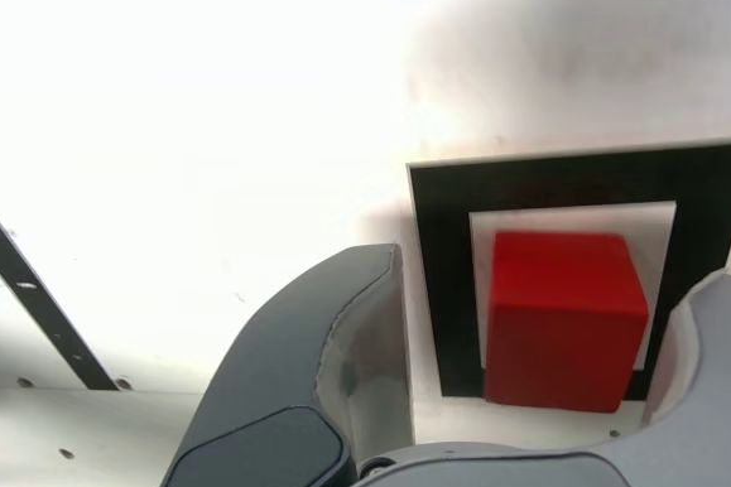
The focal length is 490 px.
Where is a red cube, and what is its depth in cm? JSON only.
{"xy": [570, 312], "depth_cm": 12.9}
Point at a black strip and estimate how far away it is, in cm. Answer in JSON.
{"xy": [14, 269], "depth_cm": 21.2}
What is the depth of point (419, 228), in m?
0.17
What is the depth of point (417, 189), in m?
0.16
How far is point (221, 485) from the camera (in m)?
0.07
